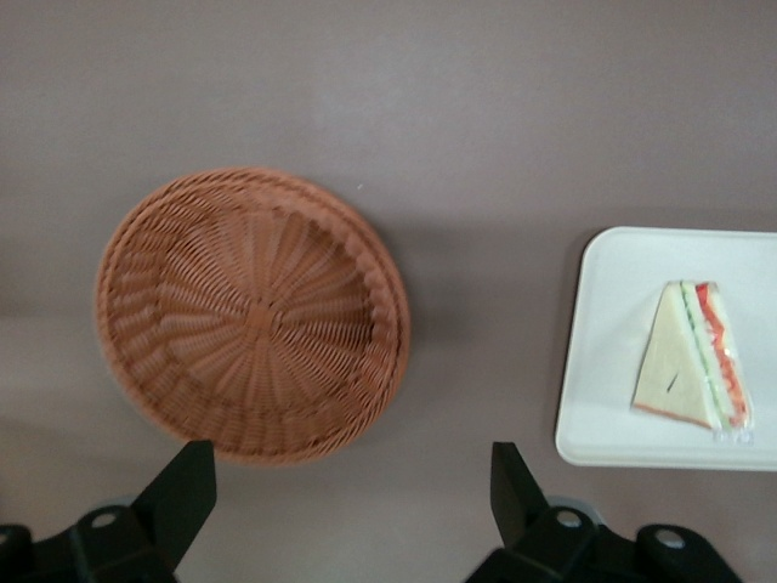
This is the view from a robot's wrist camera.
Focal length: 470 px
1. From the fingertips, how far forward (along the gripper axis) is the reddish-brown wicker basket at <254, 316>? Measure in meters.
Still 0.317 meters.
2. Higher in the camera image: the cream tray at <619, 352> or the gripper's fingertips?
In the camera image, the cream tray at <619, 352> appears higher than the gripper's fingertips.
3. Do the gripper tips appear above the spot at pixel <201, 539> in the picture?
Yes.
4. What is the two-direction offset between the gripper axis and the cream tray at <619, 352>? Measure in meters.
Go 0.254 meters to the right and 0.060 meters down.
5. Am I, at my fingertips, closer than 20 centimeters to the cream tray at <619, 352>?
no
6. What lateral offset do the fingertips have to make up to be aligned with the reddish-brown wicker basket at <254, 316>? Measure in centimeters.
Looks like 12.6 centimeters to the left.
